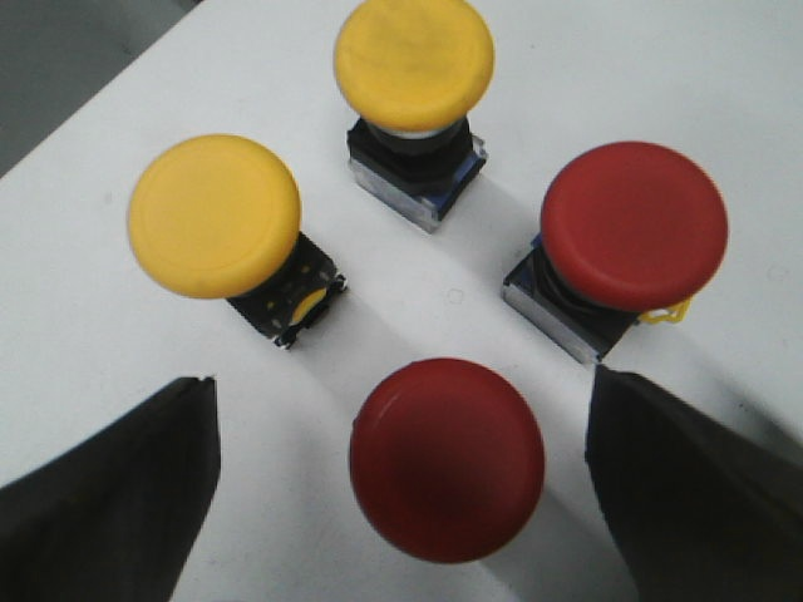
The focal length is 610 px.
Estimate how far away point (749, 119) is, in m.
0.218
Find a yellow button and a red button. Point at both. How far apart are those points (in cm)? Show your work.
Yellow button: pixel (216, 206), depth ≈ 13.5 cm
Red button: pixel (447, 458), depth ≈ 12.0 cm
Gap in the image plane ≈ 7.1 cm
Depth gap = 13.5 − 12.0 = 1.5 cm
Distance = √(gap in the image plane² + depth gap²) = √(7.1² + 1.5²) = 7.3 cm
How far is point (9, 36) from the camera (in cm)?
112.5
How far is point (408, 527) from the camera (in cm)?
11.6
